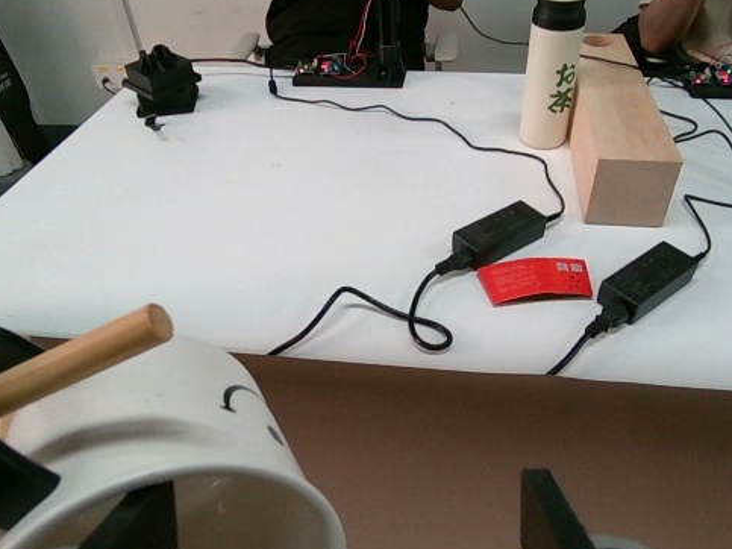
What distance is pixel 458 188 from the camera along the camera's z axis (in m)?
0.779

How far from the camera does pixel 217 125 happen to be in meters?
0.947

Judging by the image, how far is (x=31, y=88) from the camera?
2.276 metres

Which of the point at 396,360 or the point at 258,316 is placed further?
the point at 258,316

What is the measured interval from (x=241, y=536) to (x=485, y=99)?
899mm

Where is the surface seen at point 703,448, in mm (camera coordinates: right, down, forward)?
(275, 141, 466)

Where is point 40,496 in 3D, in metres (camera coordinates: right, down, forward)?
(-0.073, 0.050, 0.134)

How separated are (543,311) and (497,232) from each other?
0.109m

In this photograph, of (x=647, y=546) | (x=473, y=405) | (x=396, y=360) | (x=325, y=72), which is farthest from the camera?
(x=325, y=72)

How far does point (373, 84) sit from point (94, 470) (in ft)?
3.179

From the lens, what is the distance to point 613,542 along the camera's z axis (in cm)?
40.4

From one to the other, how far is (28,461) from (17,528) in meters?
0.014

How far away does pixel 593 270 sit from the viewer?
0.645m

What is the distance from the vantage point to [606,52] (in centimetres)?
87.9

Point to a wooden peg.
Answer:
(65, 360)

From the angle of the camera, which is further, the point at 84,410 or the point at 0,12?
the point at 0,12

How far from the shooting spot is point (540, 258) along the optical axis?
0.647 m

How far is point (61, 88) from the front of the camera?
7.415 ft
